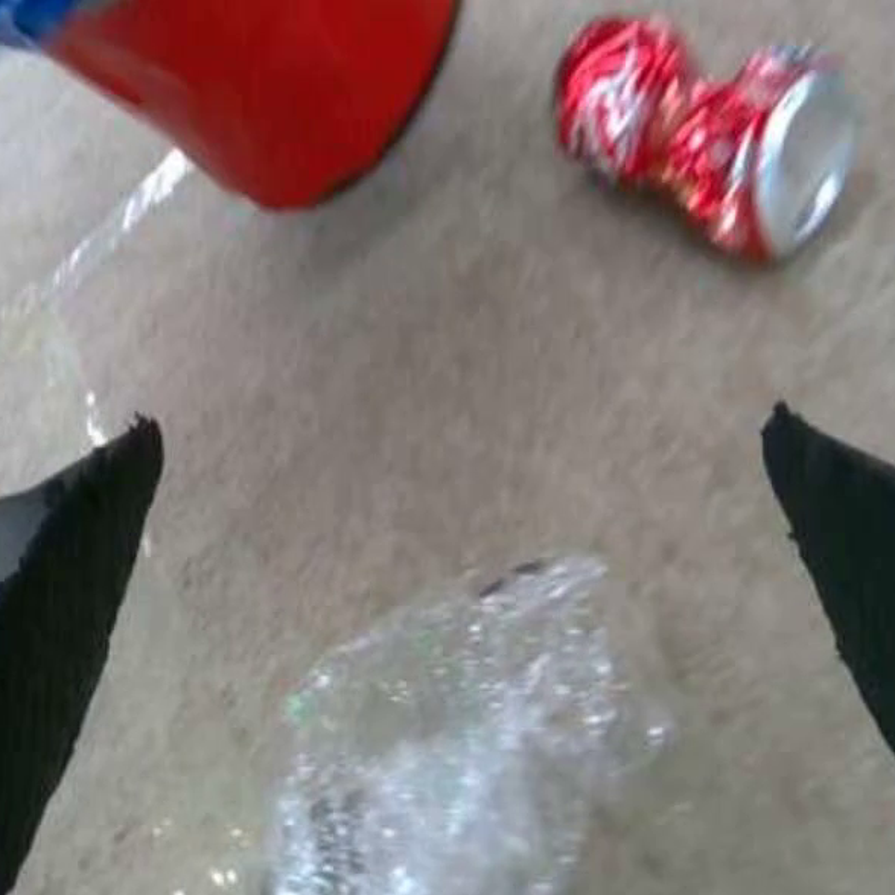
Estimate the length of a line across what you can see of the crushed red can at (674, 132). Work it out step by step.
Actual size ≈ 13.2 cm
Opposite edges: (556, 110), (849, 166)
Size in pixels = √((849 - 556)² + (166 - 110)²) = 298 px
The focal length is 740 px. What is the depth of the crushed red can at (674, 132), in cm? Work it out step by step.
Depth = focal length · actual size / size in pixels = 740 · 13.2 / 298 = 32.8 cm
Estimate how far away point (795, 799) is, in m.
0.22
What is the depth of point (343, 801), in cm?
27.7
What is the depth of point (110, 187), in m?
0.60
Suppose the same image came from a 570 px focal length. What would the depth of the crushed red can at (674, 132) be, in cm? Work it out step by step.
Depth = focal length · actual size / size in pixels = 570 · 13.2 / 298 = 25.2 cm
